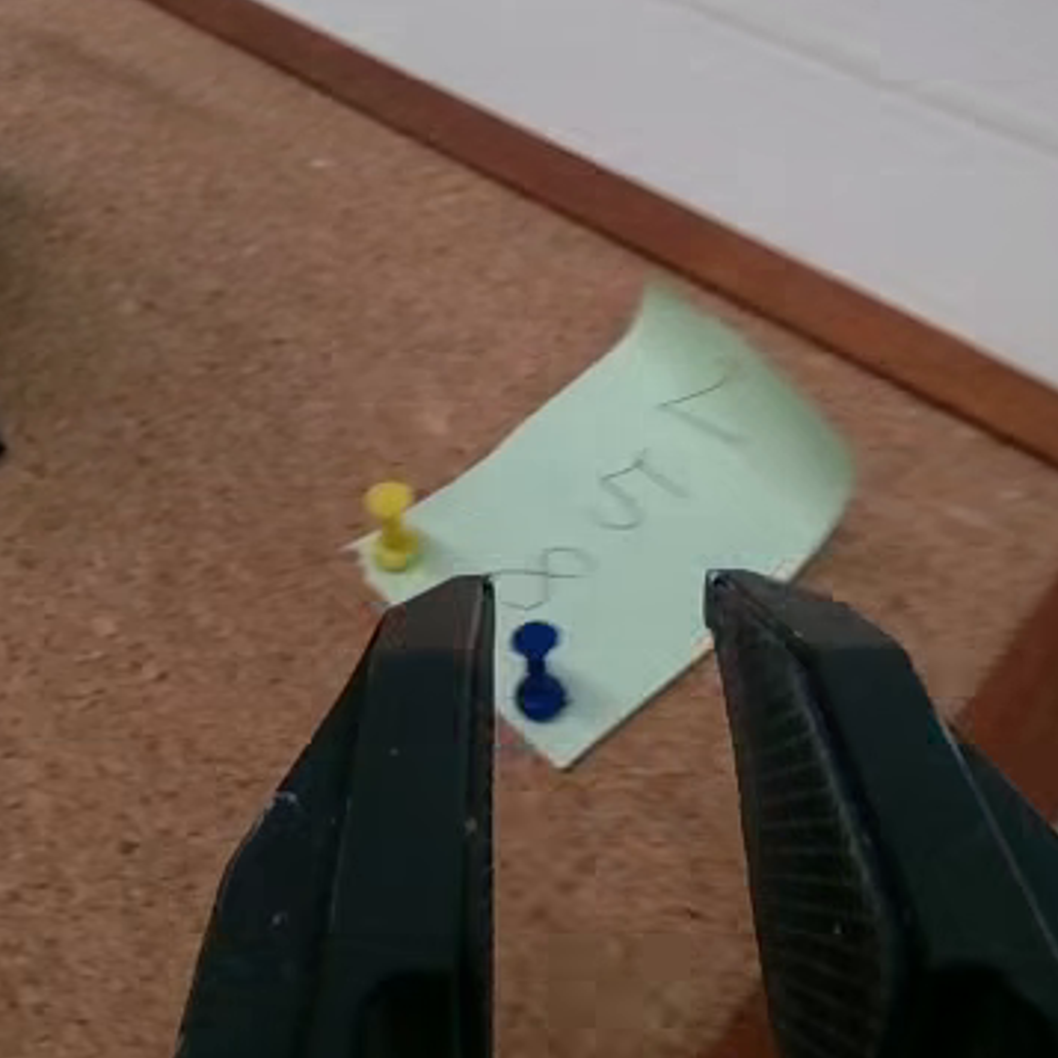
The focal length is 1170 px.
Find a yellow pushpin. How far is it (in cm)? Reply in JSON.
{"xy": [398, 543], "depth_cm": 17.7}
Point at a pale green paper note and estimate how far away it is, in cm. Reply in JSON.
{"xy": [674, 463], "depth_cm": 19.3}
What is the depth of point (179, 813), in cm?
15.2
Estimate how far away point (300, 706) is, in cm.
16.2
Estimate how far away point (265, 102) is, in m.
0.270
